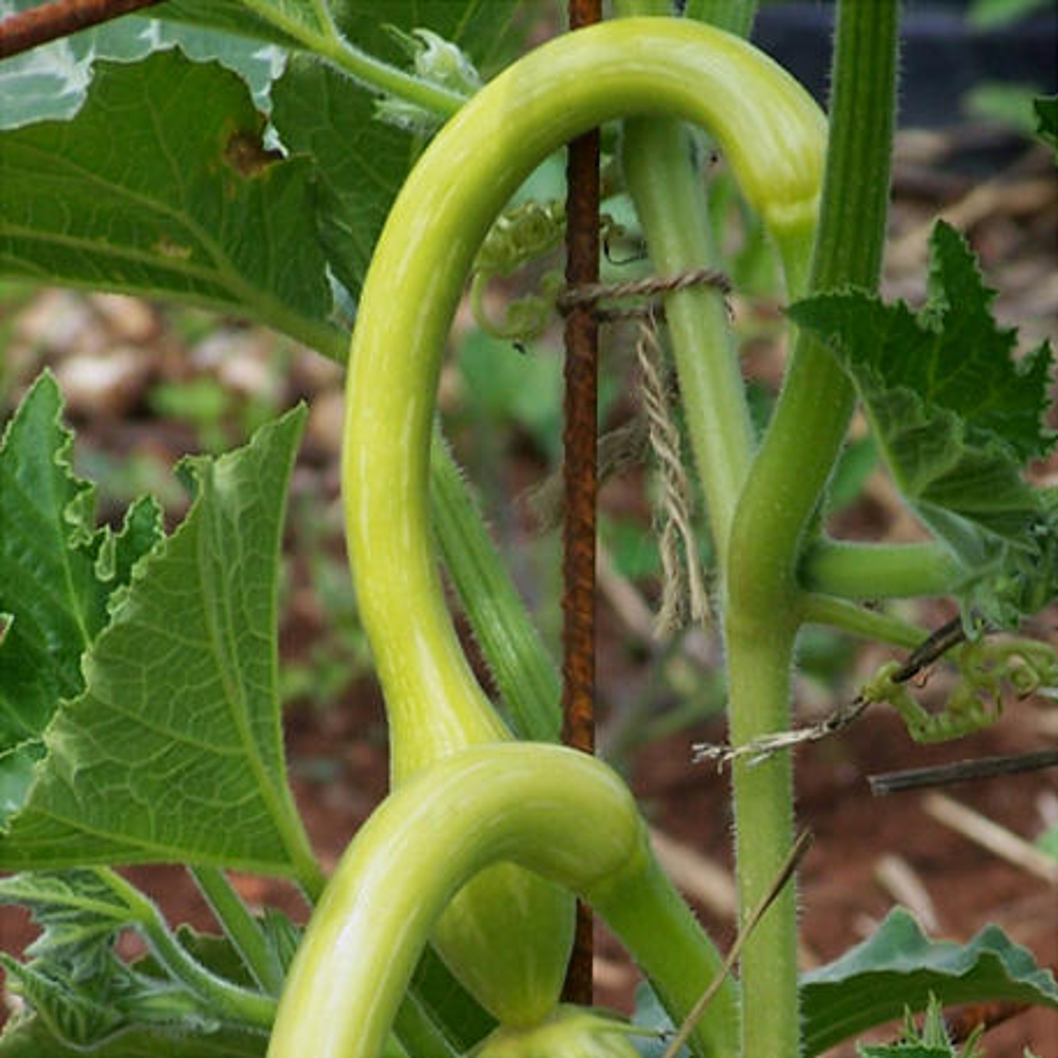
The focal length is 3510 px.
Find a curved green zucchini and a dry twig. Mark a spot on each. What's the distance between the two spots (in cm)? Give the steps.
Curved green zucchini: pixel (406, 380), depth ≈ 126.0 cm
Dry twig: pixel (841, 711), depth ≈ 123.5 cm
Gap in the image plane ≈ 19.4 cm
Depth gap = 126.0 - 123.5 = 2.5 cm
Distance = sqrt(gap in the image plane^2 + depth gap^2) = sqrt(19.4^2 + 2.5^2) = 19.6 cm
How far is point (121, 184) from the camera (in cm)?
134.1
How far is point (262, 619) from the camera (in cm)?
120.5
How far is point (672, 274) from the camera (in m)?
1.30
